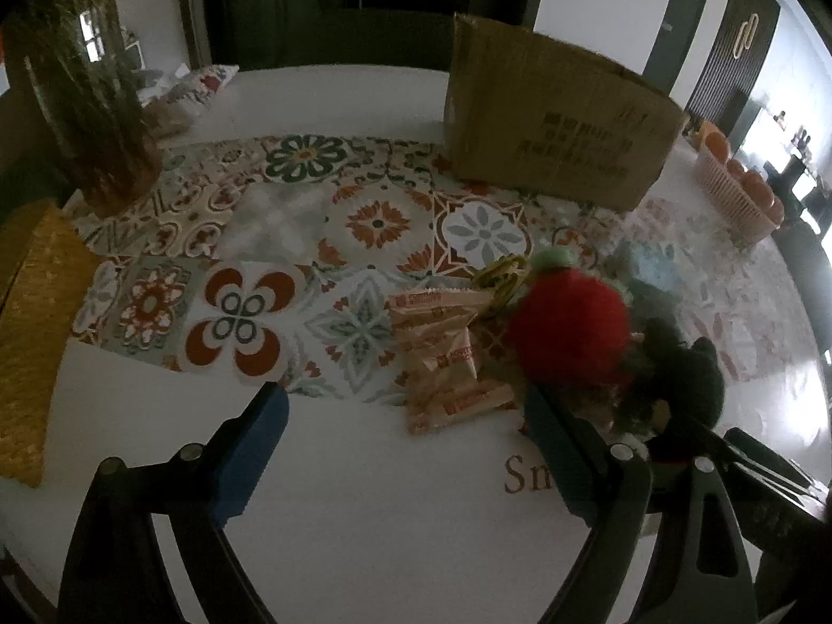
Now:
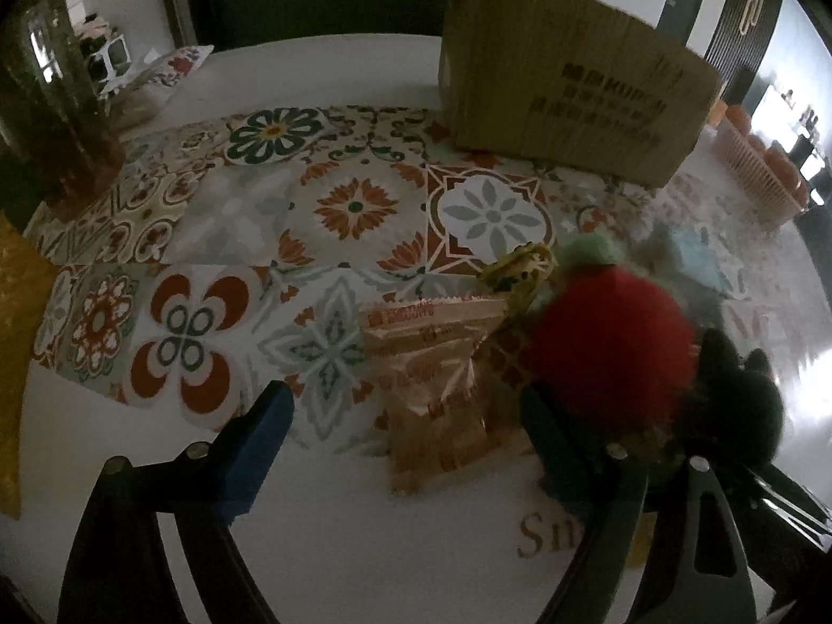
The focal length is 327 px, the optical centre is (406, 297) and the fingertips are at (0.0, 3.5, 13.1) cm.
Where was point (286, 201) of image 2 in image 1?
[322, 215]
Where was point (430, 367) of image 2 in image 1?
[439, 334]
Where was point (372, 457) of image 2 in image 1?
[393, 406]
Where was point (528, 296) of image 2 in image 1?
[509, 293]
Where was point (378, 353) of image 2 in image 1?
[400, 326]
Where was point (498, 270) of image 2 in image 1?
[486, 274]
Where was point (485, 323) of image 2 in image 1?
[476, 307]
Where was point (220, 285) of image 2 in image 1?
[269, 278]
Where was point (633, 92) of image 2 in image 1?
[603, 133]
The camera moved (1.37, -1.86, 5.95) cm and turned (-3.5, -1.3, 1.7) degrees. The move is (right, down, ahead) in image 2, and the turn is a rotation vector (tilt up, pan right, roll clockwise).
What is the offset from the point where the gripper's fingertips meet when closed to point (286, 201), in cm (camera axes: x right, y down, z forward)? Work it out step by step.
Same point in image 1: (322, 215)
Lens distortion: too large to triangulate
Estimated depth ≈ 21.1 cm
Right of the camera ≈ -8.4 cm
Down from the camera ≈ -6.7 cm
From the fingertips = (right, down, depth) - fingertips = (-8.4, -6.7, 21.1) - (0.0, 3.5, 13.1) = (-8.4, -10.2, 8.0) cm
Would closing now pinch that exact spot? no
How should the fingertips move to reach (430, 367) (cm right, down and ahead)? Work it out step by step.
Same point in image 1: (439, 334)
Lens distortion: small
Without the rotation = (439, 334) rotated by (3.5, 1.3, -1.7) degrees = (447, 313)
Shift in y = 313 - 367 = -54 px
Pixels from centre = 313 - 297 = 16 px
Depth = (focal length * move down - pixels from centre * move ahead) / shift = (327 * (-1.86) - 16 * 5.95) / (-54) = (-608.22 - 95.2) / (-54) = -703.42 / (-54) = 13.0 cm
Right of the camera = (x - centre x) * depth / focal length = (430 - 406) * 13.0 / 327 = 1.0 cm
Down from the camera = (y - centre y) * depth / focal length = (367 - 297) * 13.0 / 327 = 2.8 cm
From the fingertips = (right, down, depth) - fingertips = (1.0, 2.8, 13.0) - (0.0, 3.5, 13.1) = (1.0, -0.7, -0.1) cm
Would closing now pinch that exact spot? yes
